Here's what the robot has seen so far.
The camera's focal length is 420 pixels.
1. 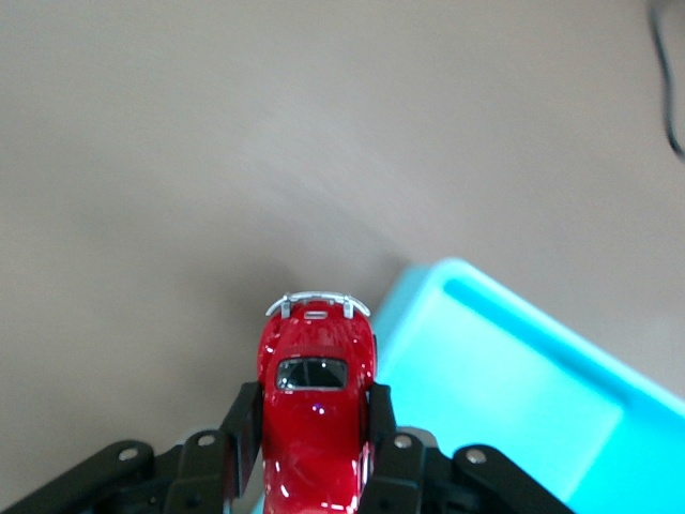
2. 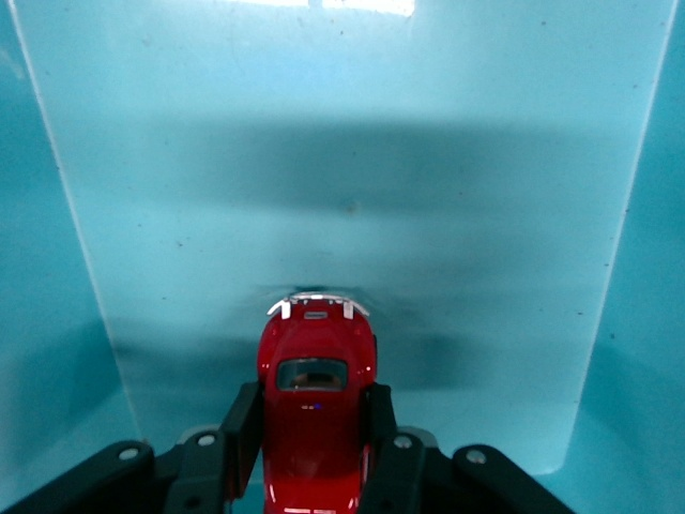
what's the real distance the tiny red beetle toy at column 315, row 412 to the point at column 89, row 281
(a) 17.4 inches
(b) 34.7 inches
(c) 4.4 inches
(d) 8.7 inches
c
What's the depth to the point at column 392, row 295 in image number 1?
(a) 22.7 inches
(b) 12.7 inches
b
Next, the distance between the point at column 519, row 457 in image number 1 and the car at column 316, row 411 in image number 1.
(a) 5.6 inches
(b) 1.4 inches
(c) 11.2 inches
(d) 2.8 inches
c
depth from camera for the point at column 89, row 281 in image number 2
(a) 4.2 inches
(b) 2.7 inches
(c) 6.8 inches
c
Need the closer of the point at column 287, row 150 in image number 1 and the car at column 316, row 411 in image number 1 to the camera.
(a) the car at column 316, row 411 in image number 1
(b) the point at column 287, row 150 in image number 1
a
